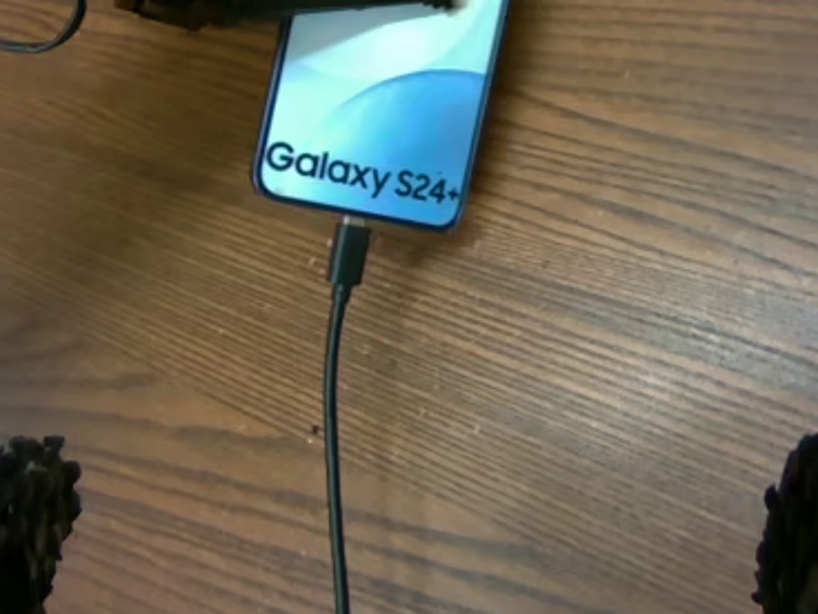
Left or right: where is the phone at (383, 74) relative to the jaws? left
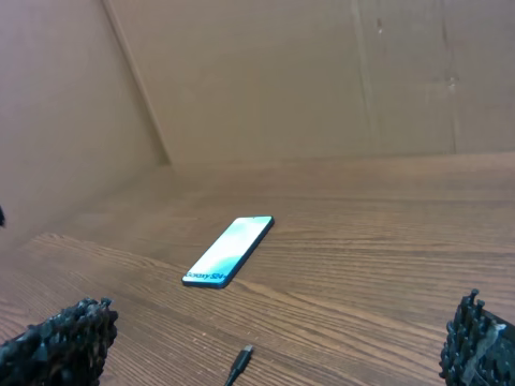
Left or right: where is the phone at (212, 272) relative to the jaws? left
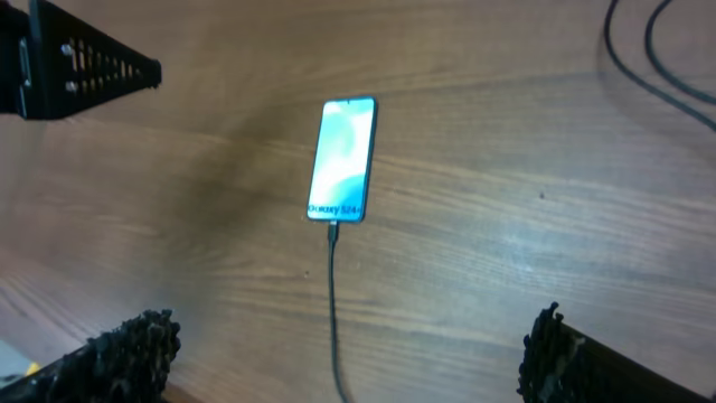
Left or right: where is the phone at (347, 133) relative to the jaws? left
